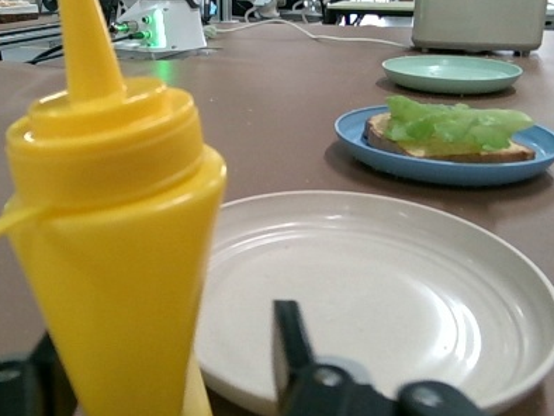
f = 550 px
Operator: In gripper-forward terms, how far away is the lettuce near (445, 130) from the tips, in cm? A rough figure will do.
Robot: The lettuce near (445, 130) is 30 cm ahead.
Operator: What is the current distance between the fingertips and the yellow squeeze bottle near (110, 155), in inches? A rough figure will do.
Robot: Around 4 in to the yellow squeeze bottle near (110, 155).
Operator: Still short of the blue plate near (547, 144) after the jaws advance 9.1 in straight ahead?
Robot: Yes.
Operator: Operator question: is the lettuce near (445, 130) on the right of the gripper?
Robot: Yes.
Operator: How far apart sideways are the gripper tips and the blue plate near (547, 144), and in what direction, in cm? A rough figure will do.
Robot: Close to 30 cm to the right.
